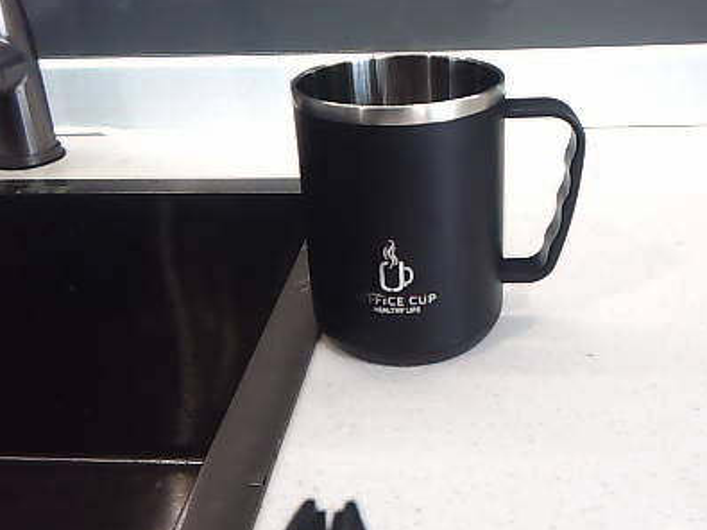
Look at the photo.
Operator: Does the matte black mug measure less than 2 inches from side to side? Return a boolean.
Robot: False
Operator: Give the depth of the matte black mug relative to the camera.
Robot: 11.3 inches or so.
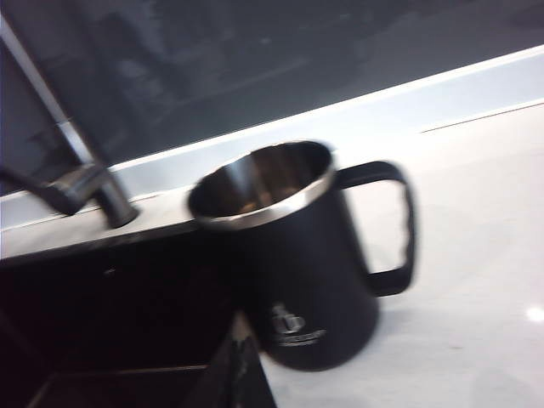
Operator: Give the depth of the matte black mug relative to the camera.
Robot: 6.6 inches or so.
